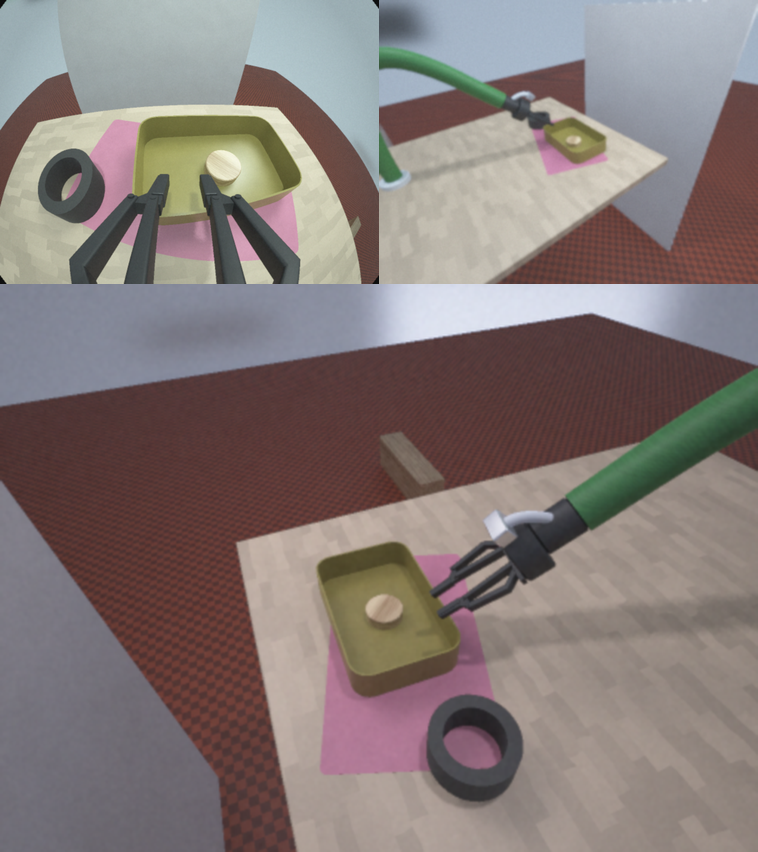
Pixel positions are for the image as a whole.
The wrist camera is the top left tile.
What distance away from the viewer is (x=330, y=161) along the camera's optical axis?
1566 mm

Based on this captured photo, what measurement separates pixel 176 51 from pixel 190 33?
97 mm

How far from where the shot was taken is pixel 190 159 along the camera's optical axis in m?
0.252

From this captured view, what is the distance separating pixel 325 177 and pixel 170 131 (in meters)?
0.406

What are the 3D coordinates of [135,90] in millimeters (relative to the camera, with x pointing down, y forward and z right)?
(-244, 616, -252)

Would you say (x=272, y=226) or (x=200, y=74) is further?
(x=200, y=74)

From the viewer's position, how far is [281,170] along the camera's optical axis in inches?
9.19

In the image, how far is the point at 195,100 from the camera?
727 millimetres

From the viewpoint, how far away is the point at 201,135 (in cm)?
29.4

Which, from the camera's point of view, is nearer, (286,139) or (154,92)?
(286,139)

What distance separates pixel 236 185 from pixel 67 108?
2.820m

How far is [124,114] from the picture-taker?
0.326 m

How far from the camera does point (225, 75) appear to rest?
0.641m

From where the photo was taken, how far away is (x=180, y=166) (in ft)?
0.791

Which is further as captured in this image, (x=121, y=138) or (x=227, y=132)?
(x=227, y=132)

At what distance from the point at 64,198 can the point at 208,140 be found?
299 mm

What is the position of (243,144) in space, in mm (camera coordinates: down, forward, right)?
(4, 291, 113)
